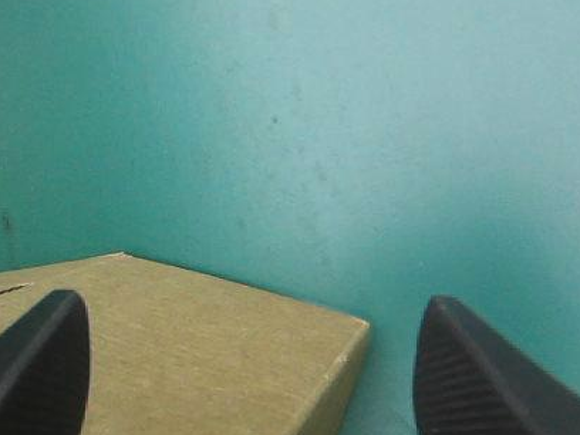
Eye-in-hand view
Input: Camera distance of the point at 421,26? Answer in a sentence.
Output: From the viewpoint of this photo, the point at 421,26 is 262 millimeters away.
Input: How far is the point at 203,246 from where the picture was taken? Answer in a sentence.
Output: Judging by eye, the point at 203,246 is 286 millimeters from the camera.
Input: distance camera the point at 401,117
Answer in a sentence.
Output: From where the picture was taken, the point at 401,117 is about 264 millimeters away.
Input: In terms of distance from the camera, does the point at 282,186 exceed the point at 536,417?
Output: Yep
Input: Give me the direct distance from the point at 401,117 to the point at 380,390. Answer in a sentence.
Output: distance from the point at 401,117 to the point at 380,390 is roughly 101 millimeters
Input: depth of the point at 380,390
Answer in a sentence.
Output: Judging by eye, the point at 380,390 is 268 millimeters from the camera.
